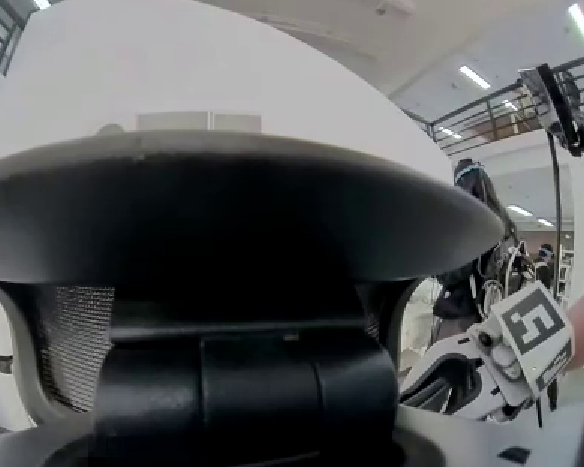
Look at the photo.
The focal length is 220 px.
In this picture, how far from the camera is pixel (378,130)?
From where the picture was taken, pixel (378,130) is about 5.8 feet away.
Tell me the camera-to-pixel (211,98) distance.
Measured from the camera, pixel (211,98) is 4.3 feet away.
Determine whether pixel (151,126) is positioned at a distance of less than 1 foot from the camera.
no
